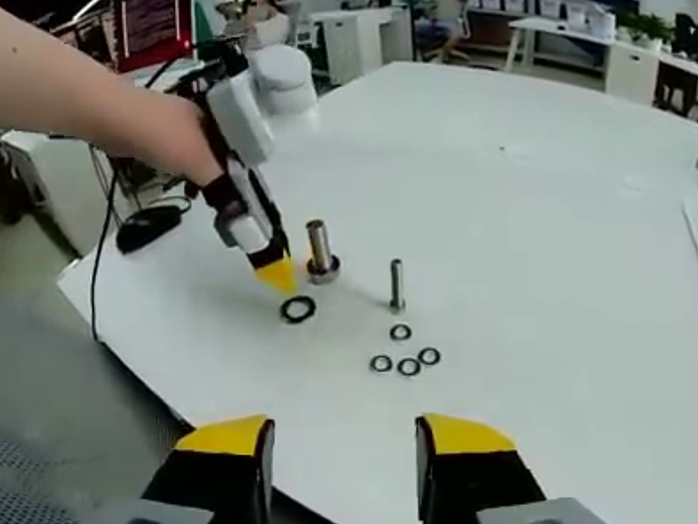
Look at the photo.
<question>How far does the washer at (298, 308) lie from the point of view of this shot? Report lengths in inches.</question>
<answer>Close to 14.5 inches.</answer>
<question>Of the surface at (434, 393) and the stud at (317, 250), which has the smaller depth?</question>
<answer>Looks like the surface at (434, 393).</answer>
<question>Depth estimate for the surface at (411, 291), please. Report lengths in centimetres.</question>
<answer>Estimated at 37.0 centimetres.</answer>
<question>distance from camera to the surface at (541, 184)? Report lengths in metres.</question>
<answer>Maybe 0.490 metres.</answer>
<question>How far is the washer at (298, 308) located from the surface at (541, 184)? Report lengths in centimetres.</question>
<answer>About 38.8 centimetres apart.</answer>
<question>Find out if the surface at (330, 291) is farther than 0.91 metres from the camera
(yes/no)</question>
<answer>No.</answer>
